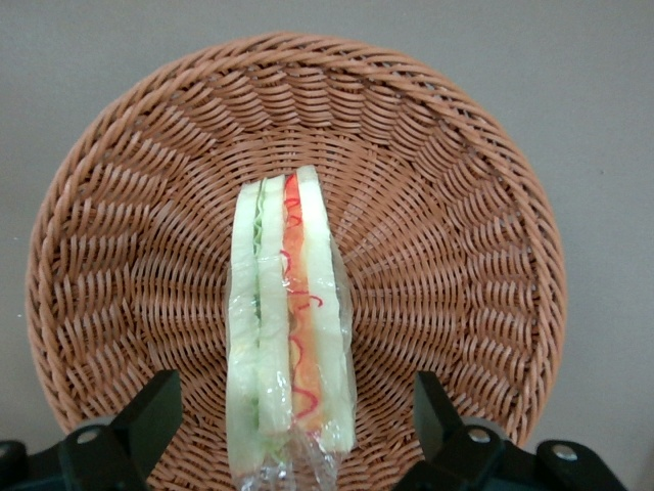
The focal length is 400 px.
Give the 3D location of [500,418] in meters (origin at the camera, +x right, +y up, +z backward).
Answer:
(0.098, -0.097, -0.227)

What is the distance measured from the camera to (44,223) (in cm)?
20.9

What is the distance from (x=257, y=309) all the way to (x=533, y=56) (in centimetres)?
23.8

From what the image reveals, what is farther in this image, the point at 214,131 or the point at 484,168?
the point at 214,131

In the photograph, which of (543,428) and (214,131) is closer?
(214,131)

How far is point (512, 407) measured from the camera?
22.3cm

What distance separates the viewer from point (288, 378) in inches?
6.05

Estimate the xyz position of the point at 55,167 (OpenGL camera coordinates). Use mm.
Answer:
(-181, 55, -260)

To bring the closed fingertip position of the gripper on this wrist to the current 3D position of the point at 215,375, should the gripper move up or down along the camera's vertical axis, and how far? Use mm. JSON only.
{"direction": "down", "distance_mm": 30}

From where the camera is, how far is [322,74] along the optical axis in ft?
0.684

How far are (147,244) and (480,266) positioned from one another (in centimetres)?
21.0

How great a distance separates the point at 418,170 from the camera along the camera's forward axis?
247mm

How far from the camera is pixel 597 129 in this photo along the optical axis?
0.854 feet

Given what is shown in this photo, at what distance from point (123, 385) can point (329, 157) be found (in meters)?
0.192

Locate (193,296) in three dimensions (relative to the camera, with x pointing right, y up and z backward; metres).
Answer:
(-0.088, -0.029, -0.255)

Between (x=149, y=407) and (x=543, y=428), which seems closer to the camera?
(x=149, y=407)

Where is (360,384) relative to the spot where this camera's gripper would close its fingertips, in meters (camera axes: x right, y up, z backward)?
(0.032, -0.035, -0.097)

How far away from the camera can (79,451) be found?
0.099 m

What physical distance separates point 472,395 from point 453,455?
0.538ft

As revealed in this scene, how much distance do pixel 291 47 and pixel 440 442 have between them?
0.613 ft

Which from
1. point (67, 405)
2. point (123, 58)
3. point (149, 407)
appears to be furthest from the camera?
point (123, 58)

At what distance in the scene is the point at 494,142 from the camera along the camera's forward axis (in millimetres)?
205

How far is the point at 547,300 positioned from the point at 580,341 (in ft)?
0.326

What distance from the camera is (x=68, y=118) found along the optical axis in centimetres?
25.7

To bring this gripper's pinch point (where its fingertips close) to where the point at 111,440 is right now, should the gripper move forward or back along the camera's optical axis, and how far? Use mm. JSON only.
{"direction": "back", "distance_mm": 59}

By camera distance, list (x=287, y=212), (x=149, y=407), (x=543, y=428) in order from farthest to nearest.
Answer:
(x=543, y=428) → (x=287, y=212) → (x=149, y=407)

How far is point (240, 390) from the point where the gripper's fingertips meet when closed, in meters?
0.025
